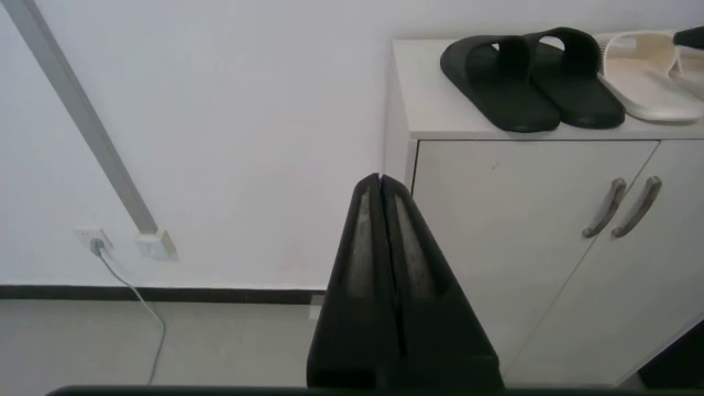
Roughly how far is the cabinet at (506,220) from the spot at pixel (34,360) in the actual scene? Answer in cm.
128.9 cm.

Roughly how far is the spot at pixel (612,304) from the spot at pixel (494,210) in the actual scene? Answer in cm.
34.6 cm.

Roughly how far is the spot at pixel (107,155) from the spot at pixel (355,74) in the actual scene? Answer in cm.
55.1 cm.

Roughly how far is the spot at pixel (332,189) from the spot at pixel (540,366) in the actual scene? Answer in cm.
60.5 cm.

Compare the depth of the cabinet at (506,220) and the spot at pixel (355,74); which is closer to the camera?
The cabinet at (506,220).

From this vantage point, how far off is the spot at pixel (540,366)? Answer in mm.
781 mm.

